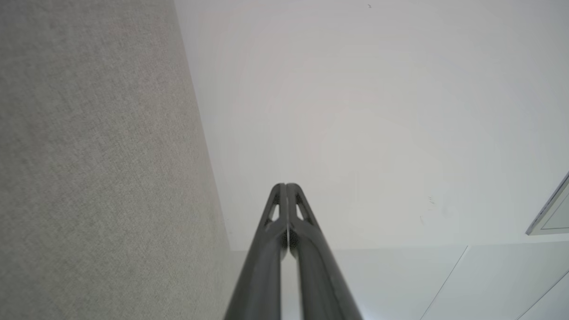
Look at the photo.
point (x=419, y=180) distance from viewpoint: 26 in
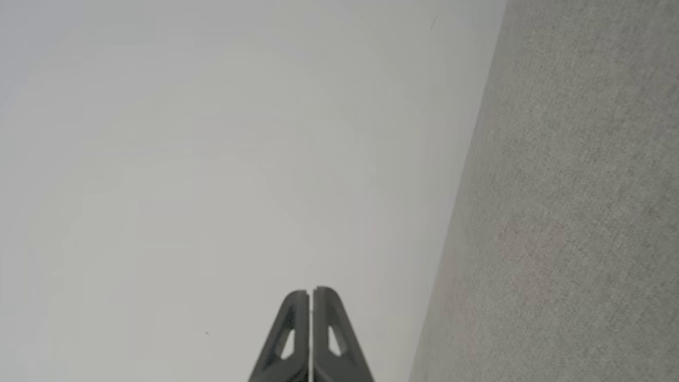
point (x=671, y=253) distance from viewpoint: 7 in
